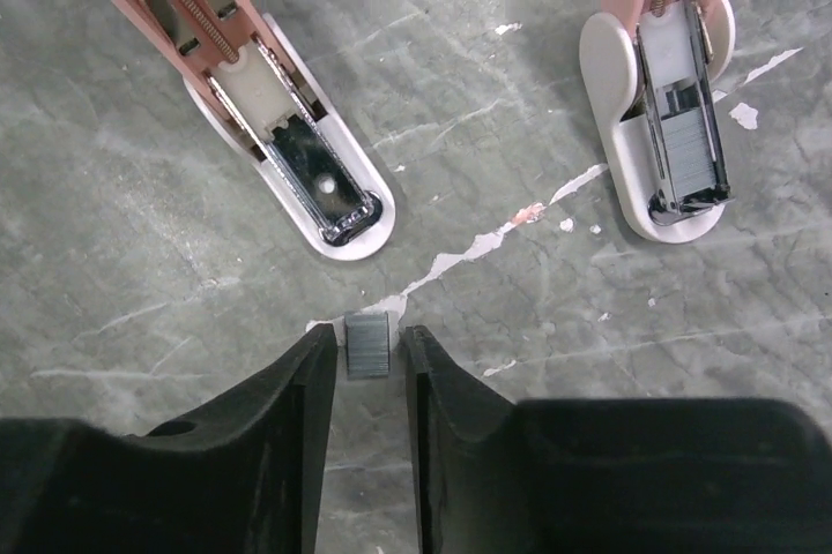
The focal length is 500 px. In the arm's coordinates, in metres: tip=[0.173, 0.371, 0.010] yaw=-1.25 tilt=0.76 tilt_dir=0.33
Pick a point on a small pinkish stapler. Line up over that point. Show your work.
Small pinkish stapler: pixel (655, 43)
Spot straight below the gripper: (369, 334)
Offset right in the picture ≈ 0.073 m
Offset up in the picture ≈ 0.079 m
Picture right, in the arm's axes = (cos(yaw), sin(yaw)) = (cos(-1.25), sin(-1.25)) = (0.315, -0.949)
Picture up, in the arm's axes = (-sin(yaw), cos(yaw)) = (0.949, 0.315)
Move = offset right · picture right + offset up · picture up = 0.073 · (0.315, -0.949) + 0.079 · (0.949, 0.315) = (0.098, -0.044) m
Target = tip + move = (0.173, 0.371) + (0.098, -0.044) = (0.271, 0.327) m
Distance to move = √(0.098² + (-0.044)²) = 0.107 m
Lined up before moving (within 0.02 m)? 0.107 ≥ 0.02, so no
